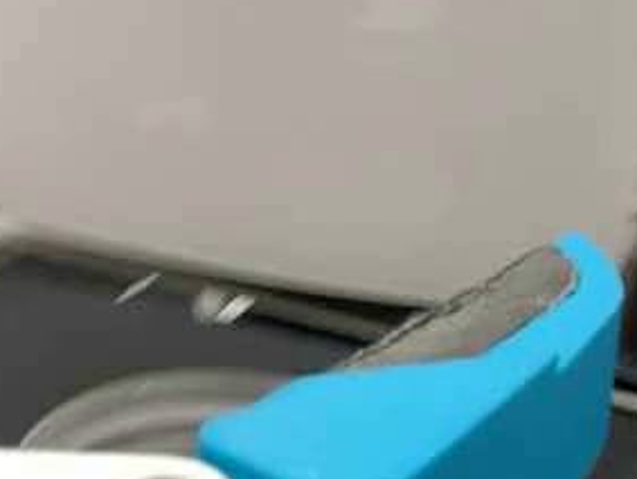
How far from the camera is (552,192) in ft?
1.188

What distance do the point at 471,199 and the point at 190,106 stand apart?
109 millimetres

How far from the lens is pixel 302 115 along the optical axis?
375mm

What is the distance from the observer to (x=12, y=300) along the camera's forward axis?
15.05 inches

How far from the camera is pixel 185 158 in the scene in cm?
39.0

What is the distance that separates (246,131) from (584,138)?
124 millimetres

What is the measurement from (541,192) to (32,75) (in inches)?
7.66

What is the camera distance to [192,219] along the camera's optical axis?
396 millimetres

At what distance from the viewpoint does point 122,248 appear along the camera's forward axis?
0.407 metres

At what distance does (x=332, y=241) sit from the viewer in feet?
1.264

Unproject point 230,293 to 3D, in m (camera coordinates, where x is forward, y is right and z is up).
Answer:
(0.397, -0.033, -0.020)

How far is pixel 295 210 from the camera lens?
385 millimetres

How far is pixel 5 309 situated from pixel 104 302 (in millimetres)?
32

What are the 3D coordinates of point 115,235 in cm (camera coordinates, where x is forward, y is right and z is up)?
(40.6, -7.6, 0.2)

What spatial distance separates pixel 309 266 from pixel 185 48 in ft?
0.304

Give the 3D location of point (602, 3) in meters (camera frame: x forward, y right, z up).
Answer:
(0.337, 0.097, 0.082)

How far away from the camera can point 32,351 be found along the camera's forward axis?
13.74 inches

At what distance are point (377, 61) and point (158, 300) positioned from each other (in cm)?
11.9
